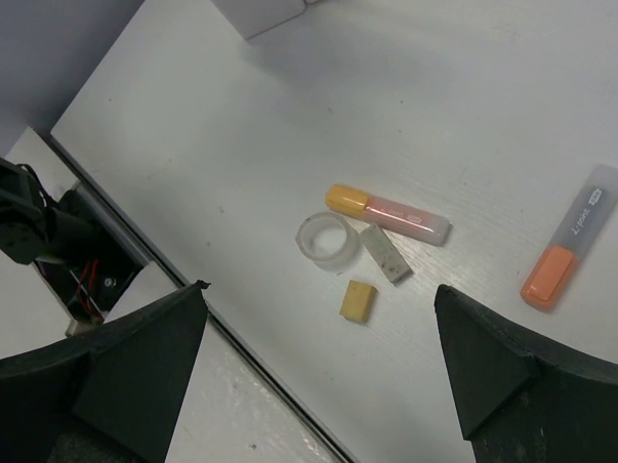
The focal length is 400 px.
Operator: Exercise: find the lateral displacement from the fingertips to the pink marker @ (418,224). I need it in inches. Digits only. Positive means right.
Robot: 3.0
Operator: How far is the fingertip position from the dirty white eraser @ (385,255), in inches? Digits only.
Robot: 8.0
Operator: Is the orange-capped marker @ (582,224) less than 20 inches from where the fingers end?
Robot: Yep.
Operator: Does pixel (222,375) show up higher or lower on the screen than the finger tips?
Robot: Lower.
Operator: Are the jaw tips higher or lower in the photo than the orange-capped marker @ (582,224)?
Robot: Lower.
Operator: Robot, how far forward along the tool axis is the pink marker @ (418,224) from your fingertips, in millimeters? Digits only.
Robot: 150
